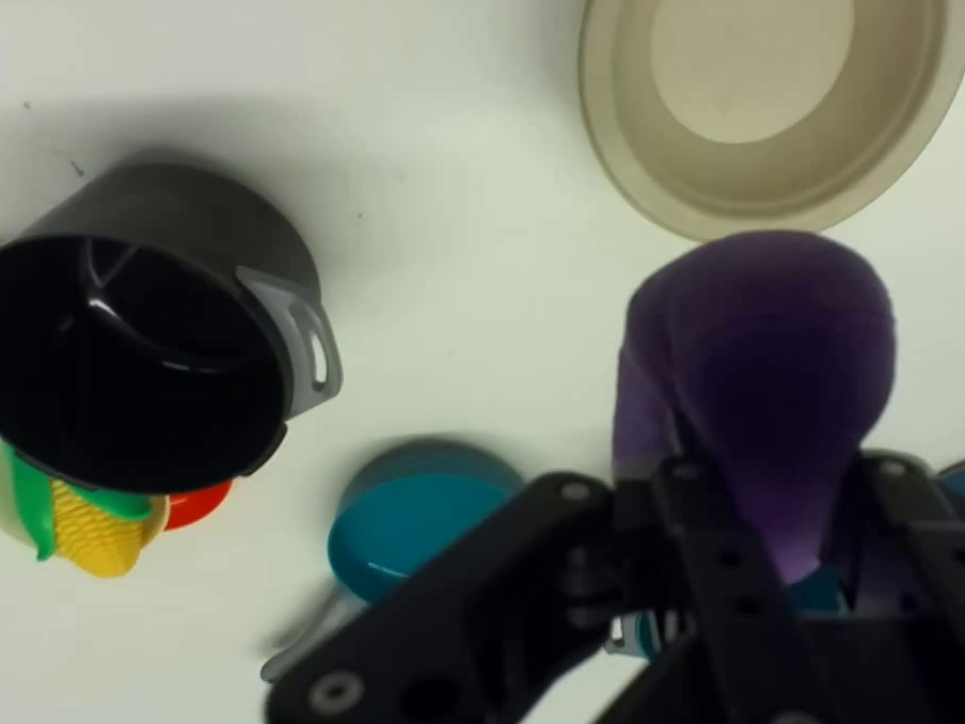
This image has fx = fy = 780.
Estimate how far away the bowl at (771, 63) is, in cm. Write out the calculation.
Real size ≈ 15.2 cm
Edge pixels: (582, 97), (952, 97)
Size in the image = 952 − 582 = 370 px
Depth = focal length × real size / size in the image = 780 × 15.2 / 370 = 32.0 cm
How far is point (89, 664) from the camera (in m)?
0.485
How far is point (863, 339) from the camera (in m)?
0.130
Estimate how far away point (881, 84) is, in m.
0.329
